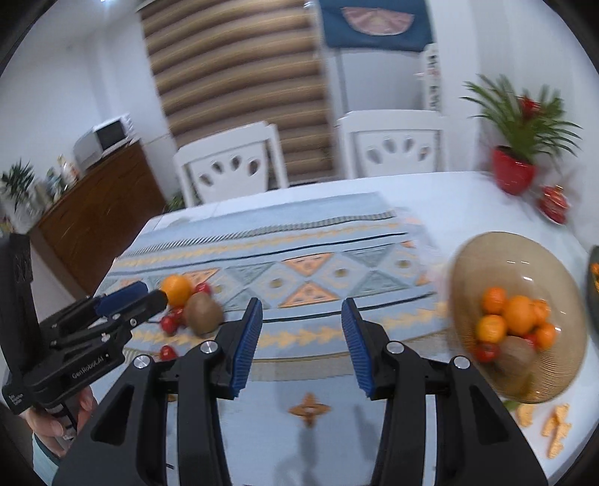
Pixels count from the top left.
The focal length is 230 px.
Question: Out of the bowl located at (483, 258) and the surface at (409, 115), which is closer in?
Answer: bowl located at (483, 258)

Question: 16 inches: is the surface at (274, 340) farther than that from the camera?
Answer: no

Question: I'd like the distance from the camera to the surface at (146, 314). In inches, please. A rough figure will do. Digits only.
Answer: 6

Question: I'd like to know how much farther the surface at (148, 95) is than the surface at (203, 328) from where the camera is. In inches, please. A rough figure will do. Digits only.
Answer: 39

